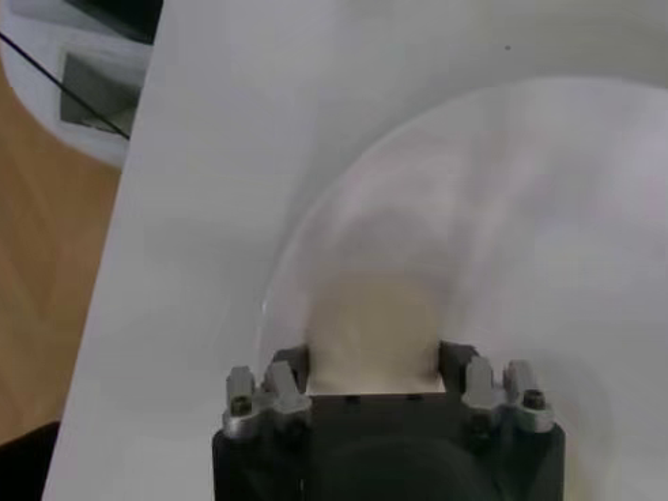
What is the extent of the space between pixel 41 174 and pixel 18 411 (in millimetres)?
572

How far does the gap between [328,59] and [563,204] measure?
0.508 ft

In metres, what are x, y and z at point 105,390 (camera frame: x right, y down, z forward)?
(-0.136, 0.083, 0.274)

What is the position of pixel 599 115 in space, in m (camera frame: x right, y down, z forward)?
(0.135, -0.069, 0.219)

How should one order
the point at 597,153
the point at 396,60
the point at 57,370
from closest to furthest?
the point at 597,153 < the point at 396,60 < the point at 57,370

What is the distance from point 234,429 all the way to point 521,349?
162 mm

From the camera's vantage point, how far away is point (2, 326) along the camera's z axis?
1.13m

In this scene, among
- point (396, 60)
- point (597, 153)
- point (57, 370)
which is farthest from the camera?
point (57, 370)

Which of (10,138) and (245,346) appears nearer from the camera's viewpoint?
(245,346)

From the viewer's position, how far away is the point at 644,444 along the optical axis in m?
0.23

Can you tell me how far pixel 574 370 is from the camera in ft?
0.76

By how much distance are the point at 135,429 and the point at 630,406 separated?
0.922ft

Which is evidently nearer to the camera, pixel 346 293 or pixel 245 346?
pixel 346 293

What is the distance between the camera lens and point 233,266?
0.27 metres

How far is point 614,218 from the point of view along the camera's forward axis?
0.746 ft

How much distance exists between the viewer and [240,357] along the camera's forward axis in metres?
0.26

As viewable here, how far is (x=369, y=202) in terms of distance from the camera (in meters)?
0.23

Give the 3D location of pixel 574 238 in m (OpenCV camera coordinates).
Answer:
(0.129, -0.006, 0.231)

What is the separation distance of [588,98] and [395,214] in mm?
113

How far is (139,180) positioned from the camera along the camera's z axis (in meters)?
0.28

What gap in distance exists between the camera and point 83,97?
874 millimetres

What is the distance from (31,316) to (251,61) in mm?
1116

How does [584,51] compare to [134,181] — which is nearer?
[584,51]
